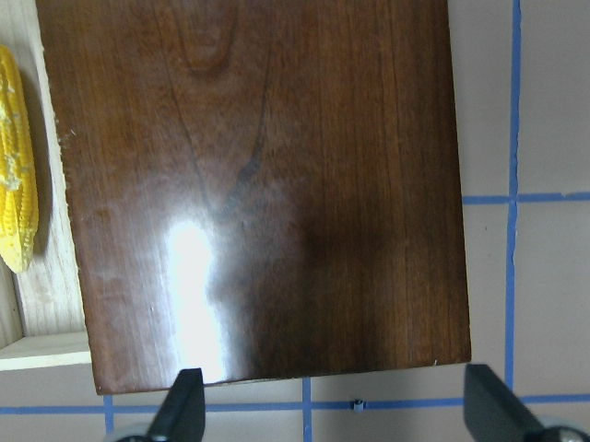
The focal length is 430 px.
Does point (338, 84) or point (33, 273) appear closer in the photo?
point (338, 84)

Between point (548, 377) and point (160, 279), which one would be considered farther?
point (548, 377)

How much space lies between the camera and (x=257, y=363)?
259 mm

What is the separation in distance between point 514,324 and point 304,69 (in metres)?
0.438

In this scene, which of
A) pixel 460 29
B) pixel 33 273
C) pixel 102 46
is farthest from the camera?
pixel 33 273

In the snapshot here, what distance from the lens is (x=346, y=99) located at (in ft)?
0.775

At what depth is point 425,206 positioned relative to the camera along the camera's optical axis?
0.804ft

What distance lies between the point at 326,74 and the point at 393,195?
0.076m

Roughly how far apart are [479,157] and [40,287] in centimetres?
53.5

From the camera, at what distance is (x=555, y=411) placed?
1.764ft

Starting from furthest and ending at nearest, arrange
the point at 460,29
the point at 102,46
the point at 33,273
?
1. the point at 33,273
2. the point at 460,29
3. the point at 102,46

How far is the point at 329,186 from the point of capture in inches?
9.59

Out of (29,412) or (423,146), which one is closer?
(423,146)

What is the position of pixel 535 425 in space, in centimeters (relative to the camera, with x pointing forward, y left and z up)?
(10.7, -5.8, -5.2)

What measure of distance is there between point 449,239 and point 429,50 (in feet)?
0.346

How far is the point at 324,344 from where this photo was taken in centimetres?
25.7

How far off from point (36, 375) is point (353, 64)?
54.6 centimetres

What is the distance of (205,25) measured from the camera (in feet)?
0.758

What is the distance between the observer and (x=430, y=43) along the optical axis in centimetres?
23.2

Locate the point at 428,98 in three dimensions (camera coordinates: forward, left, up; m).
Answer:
(0.236, -0.069, 0.066)

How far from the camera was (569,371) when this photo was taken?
0.531m

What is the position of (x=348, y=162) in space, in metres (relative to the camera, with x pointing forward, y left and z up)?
(0.241, -0.026, 0.032)

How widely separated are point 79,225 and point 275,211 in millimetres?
114
